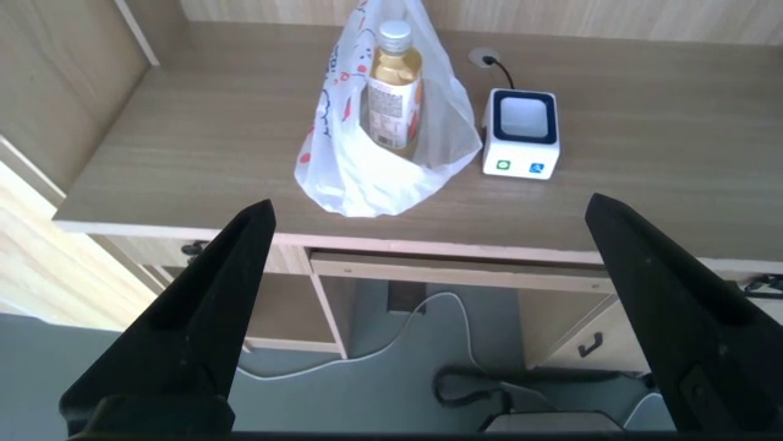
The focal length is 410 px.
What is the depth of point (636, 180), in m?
0.572
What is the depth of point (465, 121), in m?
0.544
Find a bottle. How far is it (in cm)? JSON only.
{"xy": [395, 74], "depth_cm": 48.5}
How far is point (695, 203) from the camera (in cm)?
55.0
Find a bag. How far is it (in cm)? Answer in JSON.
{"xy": [362, 183], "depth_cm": 47.4}
